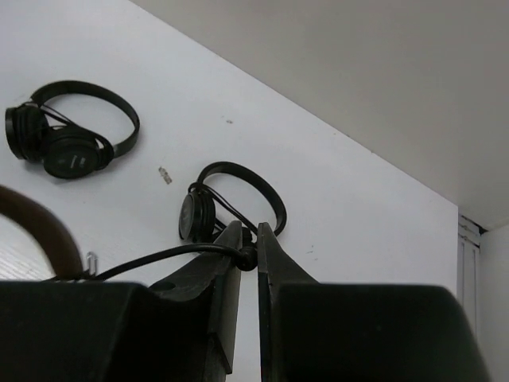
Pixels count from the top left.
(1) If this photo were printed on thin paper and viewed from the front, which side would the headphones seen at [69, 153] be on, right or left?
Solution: left
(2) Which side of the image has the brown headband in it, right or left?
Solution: left
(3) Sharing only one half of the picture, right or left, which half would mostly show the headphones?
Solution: left
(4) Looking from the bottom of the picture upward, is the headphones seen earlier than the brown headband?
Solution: no
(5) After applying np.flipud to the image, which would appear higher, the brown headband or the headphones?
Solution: the brown headband
